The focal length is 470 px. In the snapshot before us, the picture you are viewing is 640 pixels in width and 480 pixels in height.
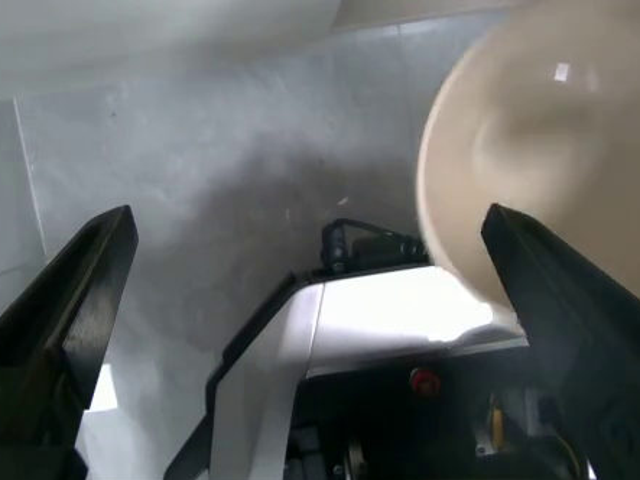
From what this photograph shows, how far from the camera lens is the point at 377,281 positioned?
474mm

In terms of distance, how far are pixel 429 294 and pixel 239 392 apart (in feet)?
0.73

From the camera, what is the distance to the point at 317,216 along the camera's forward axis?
27.89 inches

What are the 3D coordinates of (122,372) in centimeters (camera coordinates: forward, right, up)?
(71.2, -31.1, -20.8)

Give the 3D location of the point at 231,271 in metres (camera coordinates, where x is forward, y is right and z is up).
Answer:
(0.708, -0.135, -0.048)

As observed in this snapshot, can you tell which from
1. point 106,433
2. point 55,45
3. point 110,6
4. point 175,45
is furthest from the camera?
point 106,433

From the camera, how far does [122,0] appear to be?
1.084ft

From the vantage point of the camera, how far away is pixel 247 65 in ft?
2.20

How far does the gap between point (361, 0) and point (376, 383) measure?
16.84 inches

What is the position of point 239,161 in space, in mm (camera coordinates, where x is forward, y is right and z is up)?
(686, -120, 115)

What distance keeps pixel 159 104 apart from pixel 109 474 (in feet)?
1.94

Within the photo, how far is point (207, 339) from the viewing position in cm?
71.8

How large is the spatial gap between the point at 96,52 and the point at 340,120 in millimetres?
355

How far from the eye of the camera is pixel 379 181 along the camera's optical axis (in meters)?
0.71

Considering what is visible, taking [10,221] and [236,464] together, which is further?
[10,221]

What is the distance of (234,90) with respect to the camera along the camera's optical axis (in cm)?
67.1

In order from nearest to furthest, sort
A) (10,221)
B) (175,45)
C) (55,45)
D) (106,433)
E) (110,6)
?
(110,6) → (55,45) → (175,45) → (10,221) → (106,433)

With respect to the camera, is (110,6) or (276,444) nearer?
(110,6)

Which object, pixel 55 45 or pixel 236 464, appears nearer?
pixel 55 45

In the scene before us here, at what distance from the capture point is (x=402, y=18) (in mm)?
579

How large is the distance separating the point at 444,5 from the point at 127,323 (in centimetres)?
61.2

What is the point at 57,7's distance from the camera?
1.050 ft

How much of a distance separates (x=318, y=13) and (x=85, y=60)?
0.23 m
